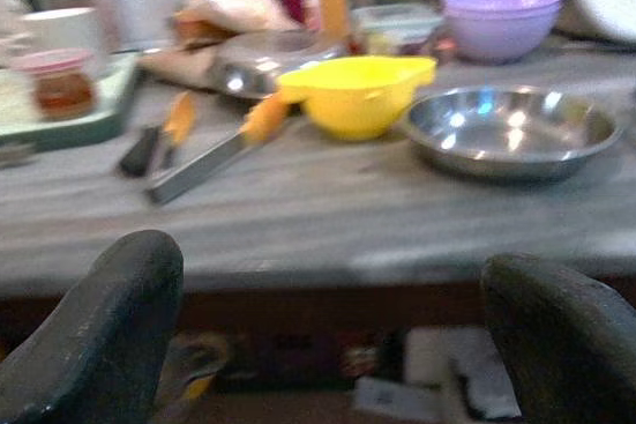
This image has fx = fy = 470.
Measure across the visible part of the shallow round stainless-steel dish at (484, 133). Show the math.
Real size ~ 14.6 cm
Opposite edges: (406, 133), (619, 133)
Apparent size = 619 - 406 = 213 px
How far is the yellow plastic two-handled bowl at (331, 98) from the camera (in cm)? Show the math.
Real size ~ 11.5 cm
Opposite edges: (281, 98), (412, 98)
Apparent size = 412 - 281 = 131 px
Distance from the camera = focal length * real size / apparent size = 470 * 11.5 / 131 = 41.3 cm
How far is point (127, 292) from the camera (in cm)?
7.4
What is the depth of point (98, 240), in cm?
32.5
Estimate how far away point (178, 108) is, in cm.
49.0
